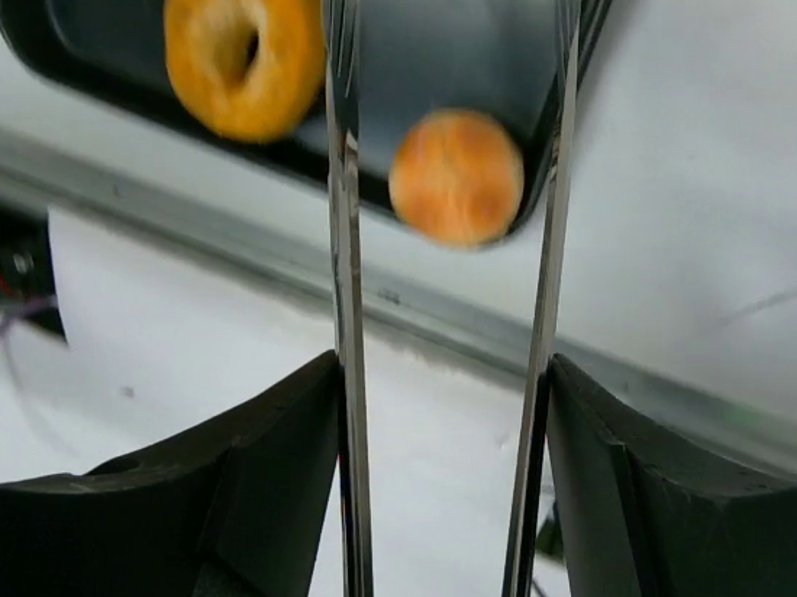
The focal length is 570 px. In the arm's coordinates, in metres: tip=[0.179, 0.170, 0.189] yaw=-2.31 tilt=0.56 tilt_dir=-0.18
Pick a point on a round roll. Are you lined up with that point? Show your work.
Round roll: at (457, 177)
Going straight down, the gripper lands at: (559, 208)
Gap right in the image ~ -0.042 m
Gap up in the image ~ 0.020 m
Image right, in the arm's axes = (cos(yaw), sin(yaw)) = (cos(-2.31), sin(-2.31)) = (-0.674, -0.739)
Image up, in the arm's axes = (-sin(yaw), cos(yaw)) = (0.739, -0.674)
Move = gap right * image right + gap up * image up = -0.042 * (-0.674, -0.739) + 0.020 * (0.739, -0.674) = (0.043, 0.018) m
New position = tip + move = (0.179, 0.170) + (0.043, 0.018) = (0.222, 0.188) m
Distance to move = sqrt(0.043**2 + 0.018**2) = 0.047 m
Lined up (within 0.02 m)? 0.047 >= 0.02, so no
